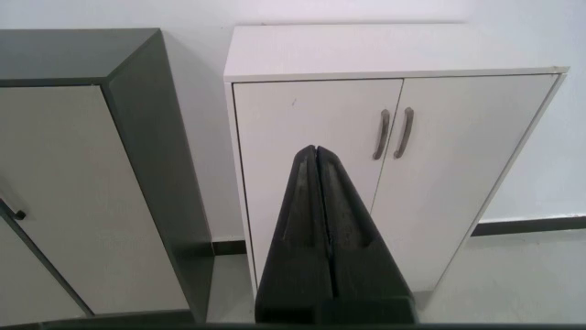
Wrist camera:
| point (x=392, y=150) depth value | 0.498 m |
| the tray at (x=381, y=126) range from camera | Not in view |
